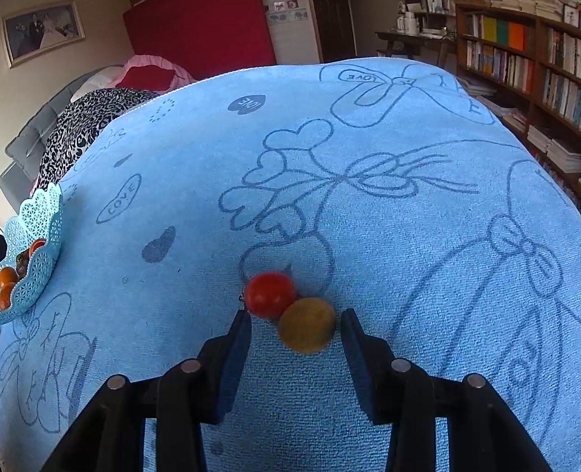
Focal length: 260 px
The red tomato at (270, 295) has a depth from the camera of thirteen centimetres.
The 3D distance between the red tomato at (270, 295) and the yellow-brown fruit at (306, 325) comes to three centimetres.
The camera is separated from the yellow-brown fruit at (306, 325) by eleven centimetres.
The Euclidean distance from the surface at (184, 150) to the blue cloth at (384, 233) measures twenty-six centimetres.
When the surface at (290, 91) and the blue cloth at (384, 233) are compared by distance to the camera, the closer is the blue cloth at (384, 233).
